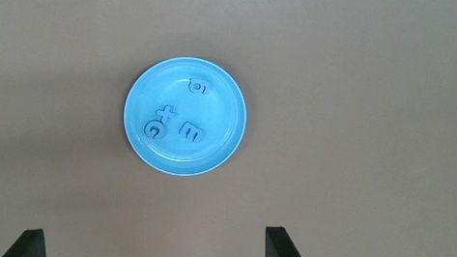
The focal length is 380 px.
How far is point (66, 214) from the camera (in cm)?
65.7
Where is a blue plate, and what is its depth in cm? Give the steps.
Pixel: (185, 108)
Edges: (124, 116), (245, 116)
Span in the image = 245 - 124 = 121 px
Physical span ≈ 19.7 cm
Distance from the camera = focal length * physical span / span in the image = 380 * 19.7 / 121 = 61.9 cm
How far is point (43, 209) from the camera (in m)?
0.655
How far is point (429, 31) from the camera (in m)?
0.607
